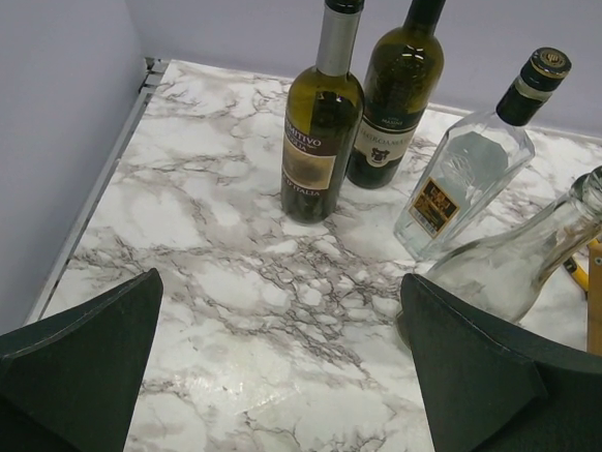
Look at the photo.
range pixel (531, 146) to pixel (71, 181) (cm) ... 53
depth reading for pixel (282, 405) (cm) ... 42
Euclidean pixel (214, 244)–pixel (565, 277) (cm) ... 45
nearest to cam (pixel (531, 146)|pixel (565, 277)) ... pixel (531, 146)
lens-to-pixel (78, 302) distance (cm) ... 46
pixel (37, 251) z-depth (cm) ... 48
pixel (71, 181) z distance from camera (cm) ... 52
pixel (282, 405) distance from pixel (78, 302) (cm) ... 26
